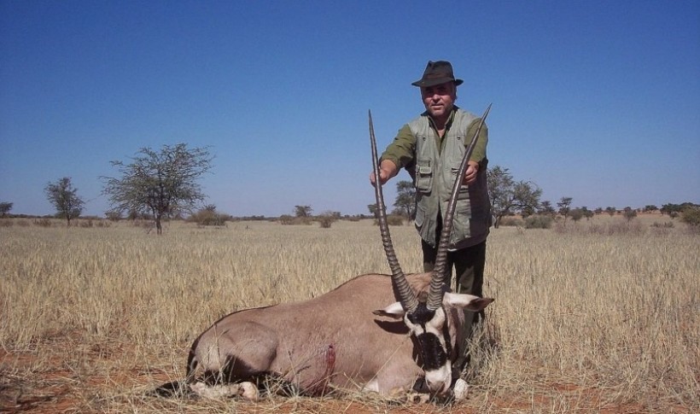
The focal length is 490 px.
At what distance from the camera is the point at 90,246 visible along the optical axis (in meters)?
14.0

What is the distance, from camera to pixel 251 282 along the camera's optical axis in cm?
745

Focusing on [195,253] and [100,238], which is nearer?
[195,253]

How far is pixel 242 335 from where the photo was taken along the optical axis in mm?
3574

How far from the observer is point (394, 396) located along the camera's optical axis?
3627 millimetres

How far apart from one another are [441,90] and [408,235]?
813 inches

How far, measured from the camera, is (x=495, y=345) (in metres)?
4.79

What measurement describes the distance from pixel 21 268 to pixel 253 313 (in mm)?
6996

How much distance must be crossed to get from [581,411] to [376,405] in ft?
4.66

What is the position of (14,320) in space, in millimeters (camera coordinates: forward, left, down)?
(5281, 3654, 1235)

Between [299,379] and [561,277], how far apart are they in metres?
5.47

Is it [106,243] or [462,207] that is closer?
[462,207]

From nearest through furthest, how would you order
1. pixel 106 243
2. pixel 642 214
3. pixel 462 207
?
1. pixel 462 207
2. pixel 106 243
3. pixel 642 214

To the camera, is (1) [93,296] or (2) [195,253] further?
(2) [195,253]

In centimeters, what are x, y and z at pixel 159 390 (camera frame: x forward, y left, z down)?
(344, 135, 130)

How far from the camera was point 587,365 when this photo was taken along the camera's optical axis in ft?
14.1

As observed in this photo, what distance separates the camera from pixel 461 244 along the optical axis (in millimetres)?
4445

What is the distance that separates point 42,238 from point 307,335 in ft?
60.9

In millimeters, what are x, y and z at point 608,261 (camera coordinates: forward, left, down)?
(9914, -5273, 1116)

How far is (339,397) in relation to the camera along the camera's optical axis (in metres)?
3.72

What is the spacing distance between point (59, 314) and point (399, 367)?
4564 millimetres

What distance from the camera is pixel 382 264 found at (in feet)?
31.5

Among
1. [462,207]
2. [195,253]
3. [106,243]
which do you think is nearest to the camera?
[462,207]
